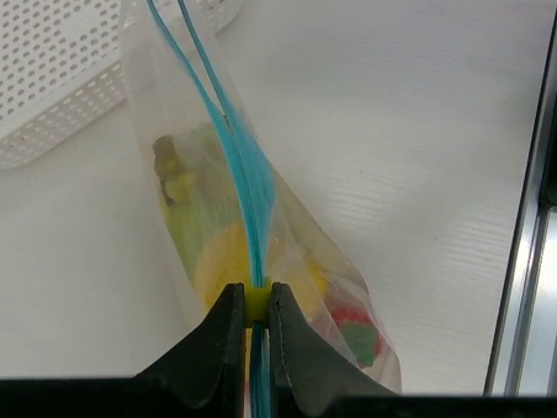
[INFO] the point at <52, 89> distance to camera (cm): 44.3
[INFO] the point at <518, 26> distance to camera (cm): 44.5
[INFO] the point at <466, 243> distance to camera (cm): 39.3
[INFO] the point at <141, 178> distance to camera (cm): 42.0
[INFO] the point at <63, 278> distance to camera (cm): 39.8
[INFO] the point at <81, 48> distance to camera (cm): 45.4
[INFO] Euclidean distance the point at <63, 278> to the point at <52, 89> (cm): 17.8
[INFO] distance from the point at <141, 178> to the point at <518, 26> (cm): 36.1
